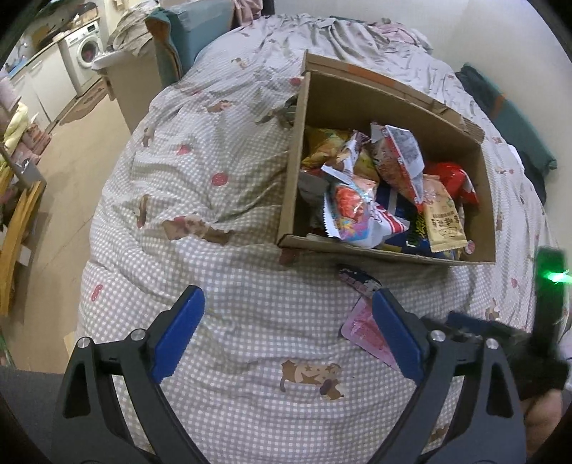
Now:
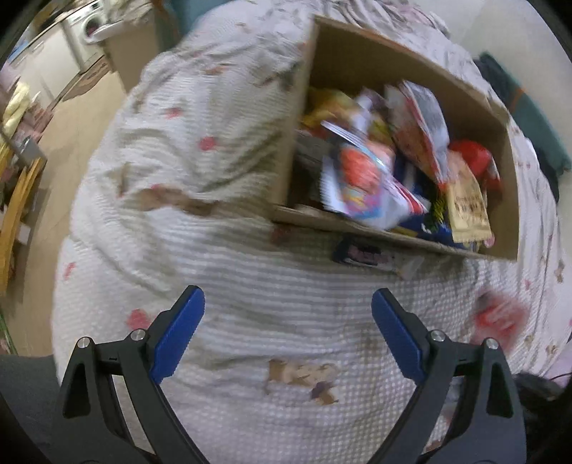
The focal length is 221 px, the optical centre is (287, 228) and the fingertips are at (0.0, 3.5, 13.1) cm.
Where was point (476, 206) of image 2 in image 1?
[452, 220]
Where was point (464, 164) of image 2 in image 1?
[441, 185]
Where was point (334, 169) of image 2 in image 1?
[329, 203]
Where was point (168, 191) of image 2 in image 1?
[189, 223]
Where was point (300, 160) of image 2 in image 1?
[302, 195]
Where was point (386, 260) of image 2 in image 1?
[377, 273]
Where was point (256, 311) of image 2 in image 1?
[270, 320]
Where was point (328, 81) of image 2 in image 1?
[320, 122]
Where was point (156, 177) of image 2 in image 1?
[175, 210]
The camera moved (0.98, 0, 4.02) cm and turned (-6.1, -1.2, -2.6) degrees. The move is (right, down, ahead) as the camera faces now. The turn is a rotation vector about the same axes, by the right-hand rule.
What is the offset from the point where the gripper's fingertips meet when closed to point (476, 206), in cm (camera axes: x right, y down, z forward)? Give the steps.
In image 1: (452, 220)
Lens distortion: too large to triangulate
Depth: about 14.9 cm
Right of the camera: about 17.8 cm
Down from the camera: about -2.1 cm
Offset = (right, down, depth) - fingertips = (17.8, -2.1, 14.9) - (0.0, 3.5, 13.1) = (17.8, -5.6, 1.8) cm
If I closed now, would that point be between the fingertips? no
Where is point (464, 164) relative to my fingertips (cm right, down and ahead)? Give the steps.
In image 1: (441, 185)
Lens distortion: too large to triangulate
Depth: about 17.4 cm
Right of the camera: about 19.3 cm
Down from the camera: about -7.0 cm
Offset = (right, down, depth) - fingertips = (19.3, -7.0, 17.4) - (0.0, 3.5, 13.1) = (19.3, -10.5, 4.3) cm
If I closed now, would that point be between the fingertips? no
